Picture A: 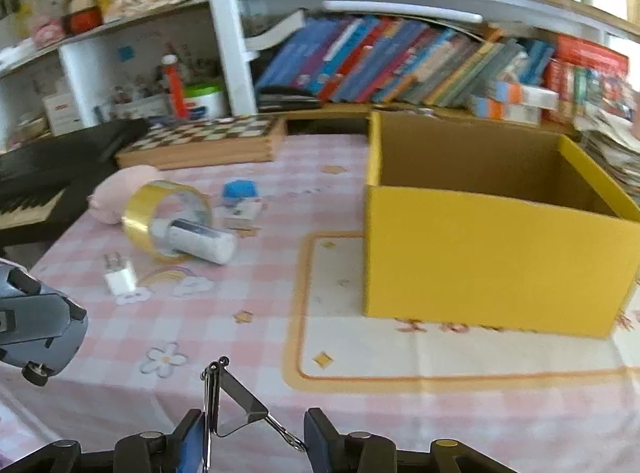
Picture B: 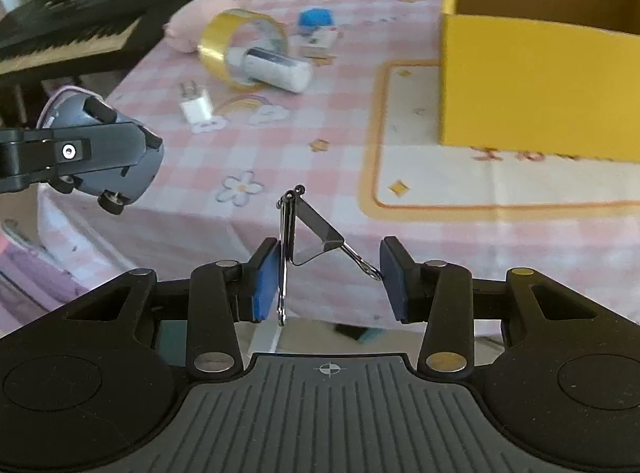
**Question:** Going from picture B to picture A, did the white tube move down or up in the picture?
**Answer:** down

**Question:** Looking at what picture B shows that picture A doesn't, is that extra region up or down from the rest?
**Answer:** down

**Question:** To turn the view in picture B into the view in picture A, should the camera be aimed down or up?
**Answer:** up

